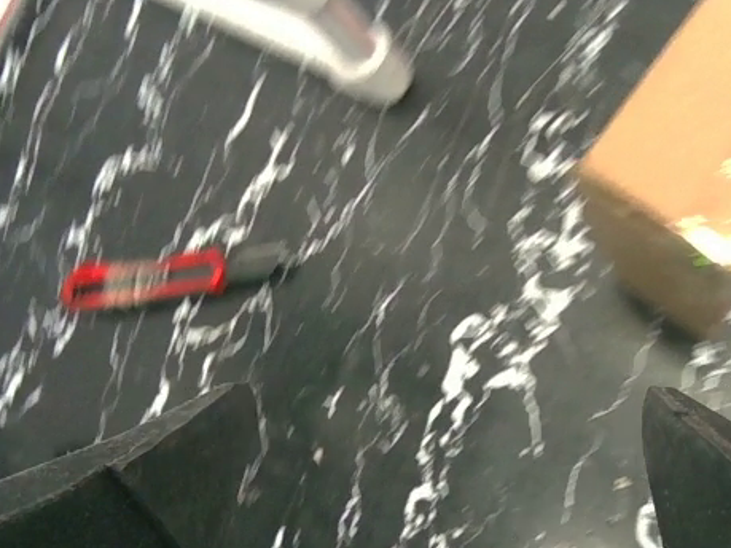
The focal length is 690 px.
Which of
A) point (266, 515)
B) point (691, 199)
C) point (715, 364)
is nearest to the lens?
point (691, 199)

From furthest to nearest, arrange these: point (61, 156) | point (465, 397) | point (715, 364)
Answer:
point (61, 156), point (465, 397), point (715, 364)

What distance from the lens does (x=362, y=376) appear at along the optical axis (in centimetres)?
43.5

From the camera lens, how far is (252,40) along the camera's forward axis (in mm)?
532

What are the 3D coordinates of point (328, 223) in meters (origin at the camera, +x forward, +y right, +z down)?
(0.470, -0.022, -0.032)

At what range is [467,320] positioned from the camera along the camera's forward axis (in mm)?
411

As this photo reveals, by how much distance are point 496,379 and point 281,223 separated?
7.34 inches

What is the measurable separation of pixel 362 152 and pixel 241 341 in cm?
15.1

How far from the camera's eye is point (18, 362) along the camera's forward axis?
571mm

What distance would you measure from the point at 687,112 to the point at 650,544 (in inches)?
9.58

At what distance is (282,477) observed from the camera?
446 millimetres

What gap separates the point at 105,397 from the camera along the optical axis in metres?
0.525

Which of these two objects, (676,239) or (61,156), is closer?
(676,239)

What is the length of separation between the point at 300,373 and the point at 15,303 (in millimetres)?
265

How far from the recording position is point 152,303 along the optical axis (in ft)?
1.715

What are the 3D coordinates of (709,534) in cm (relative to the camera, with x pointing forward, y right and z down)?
(9.8, 5.3, 4.0)

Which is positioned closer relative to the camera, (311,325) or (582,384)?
(582,384)

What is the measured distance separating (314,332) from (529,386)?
14.7 cm

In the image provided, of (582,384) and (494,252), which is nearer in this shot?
(582,384)

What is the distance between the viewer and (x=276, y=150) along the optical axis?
0.502 metres

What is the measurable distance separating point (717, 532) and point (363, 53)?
1.189 feet

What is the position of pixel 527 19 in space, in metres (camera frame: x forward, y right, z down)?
(0.435, 0.103, -0.160)

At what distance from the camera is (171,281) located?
504 millimetres
